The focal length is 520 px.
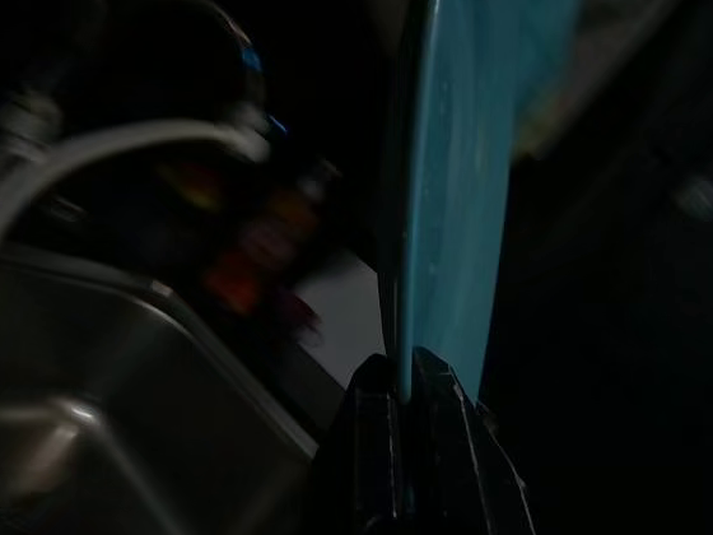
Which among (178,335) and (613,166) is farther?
(613,166)

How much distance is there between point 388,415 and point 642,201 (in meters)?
0.920

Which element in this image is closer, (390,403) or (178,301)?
(390,403)

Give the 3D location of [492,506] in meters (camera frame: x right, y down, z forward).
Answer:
(0.018, 0.031, 0.066)

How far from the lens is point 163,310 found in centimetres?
65.9

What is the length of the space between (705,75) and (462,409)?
100.8 centimetres

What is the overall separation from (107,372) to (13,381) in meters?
0.099

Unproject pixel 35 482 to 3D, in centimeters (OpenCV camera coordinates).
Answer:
(-34.1, 22.8, 54.2)

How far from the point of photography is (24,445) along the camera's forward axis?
55.9 centimetres

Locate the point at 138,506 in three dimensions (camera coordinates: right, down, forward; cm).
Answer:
(-24.9, 27.3, 58.2)

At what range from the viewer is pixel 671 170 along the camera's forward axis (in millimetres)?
851

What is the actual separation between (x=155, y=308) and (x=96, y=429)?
0.161m

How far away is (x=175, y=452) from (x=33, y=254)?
27.4 cm

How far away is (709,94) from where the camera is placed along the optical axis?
2.785 feet

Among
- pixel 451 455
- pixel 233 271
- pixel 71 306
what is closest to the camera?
pixel 451 455

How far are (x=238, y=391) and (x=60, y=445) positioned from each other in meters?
0.209

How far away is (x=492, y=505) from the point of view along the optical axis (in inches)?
2.60

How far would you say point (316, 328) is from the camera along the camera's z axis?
86.0 cm

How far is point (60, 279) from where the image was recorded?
1.795 ft

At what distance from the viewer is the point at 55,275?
54.2cm

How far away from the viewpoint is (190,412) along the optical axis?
62.2 centimetres

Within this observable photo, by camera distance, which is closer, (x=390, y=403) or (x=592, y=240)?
(x=390, y=403)

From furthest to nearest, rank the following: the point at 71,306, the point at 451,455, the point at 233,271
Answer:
the point at 233,271
the point at 71,306
the point at 451,455
